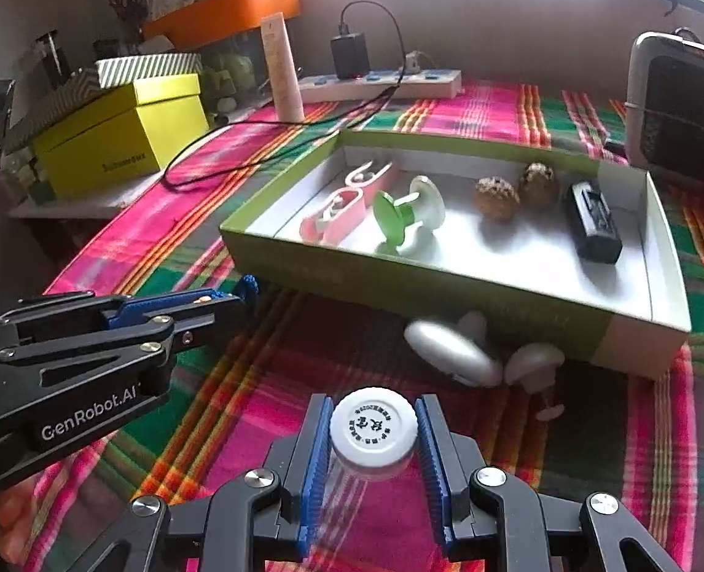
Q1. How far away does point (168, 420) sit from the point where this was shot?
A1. Approximately 16.4 centimetres.

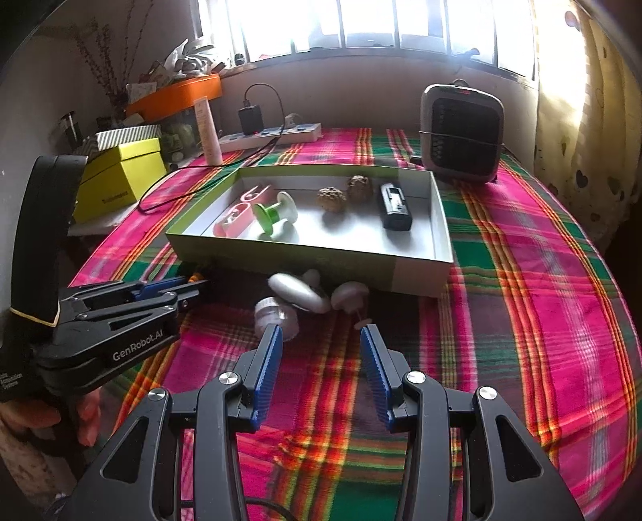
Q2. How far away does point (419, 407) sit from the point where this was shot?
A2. Approximately 6.4 centimetres.

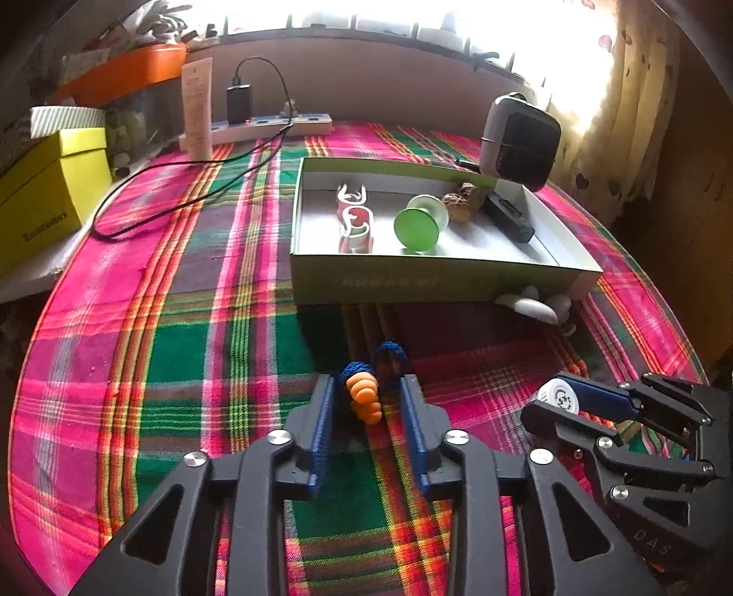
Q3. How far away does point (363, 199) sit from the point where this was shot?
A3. Approximately 20.8 centimetres.

